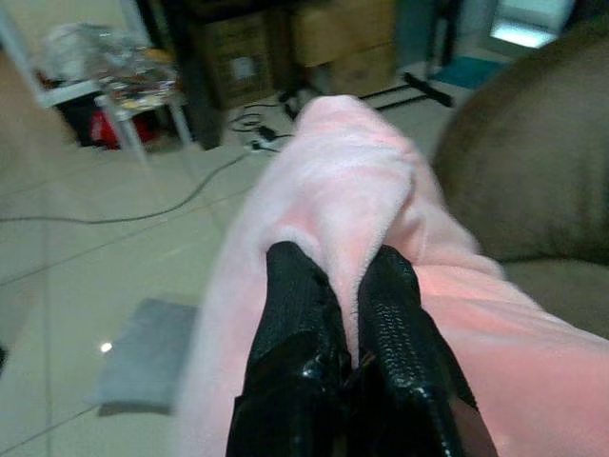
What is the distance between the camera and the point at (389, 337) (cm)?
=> 6.2
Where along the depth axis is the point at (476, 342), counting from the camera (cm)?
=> 10.1
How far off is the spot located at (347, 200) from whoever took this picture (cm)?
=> 9.2
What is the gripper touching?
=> The black gripper fingers are touching a soft pink fabric.
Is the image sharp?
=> No, the photo looks somewhat blurry and grainy.
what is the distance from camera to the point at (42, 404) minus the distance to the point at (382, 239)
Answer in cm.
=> 87.5
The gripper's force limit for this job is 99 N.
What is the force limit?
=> 99 N.
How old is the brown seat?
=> Can't tell from the photo.
